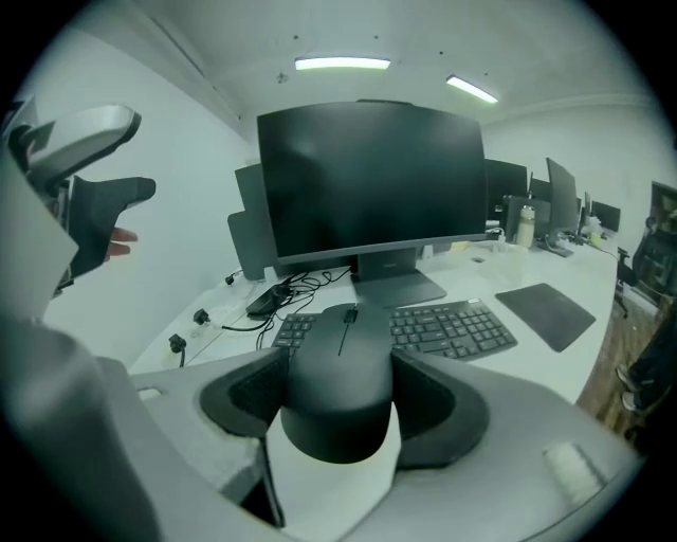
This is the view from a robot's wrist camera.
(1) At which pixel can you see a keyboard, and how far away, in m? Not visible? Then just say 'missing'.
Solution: (423,328), 0.242 m
